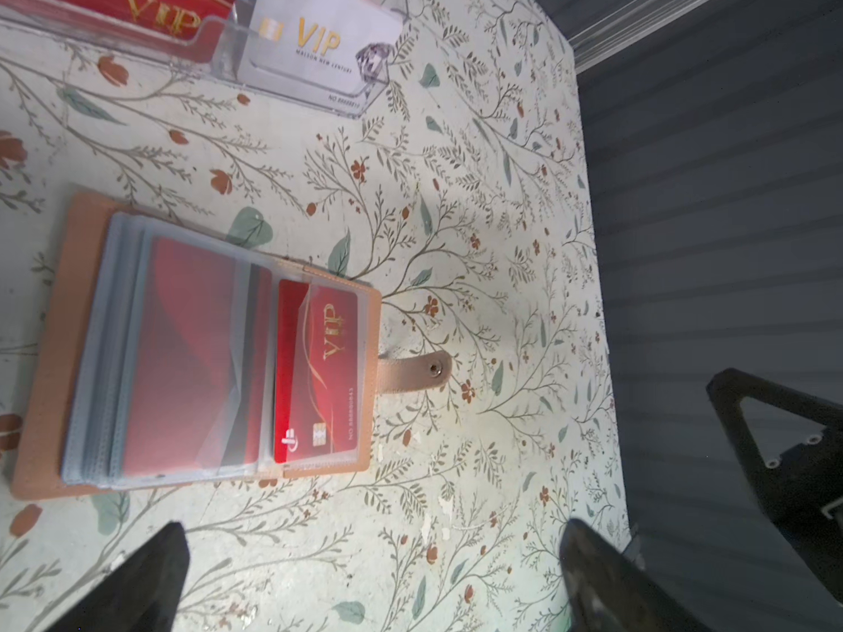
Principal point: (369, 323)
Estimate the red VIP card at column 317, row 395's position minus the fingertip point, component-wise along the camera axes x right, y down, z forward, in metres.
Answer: [-0.028, -0.017, 0.109]
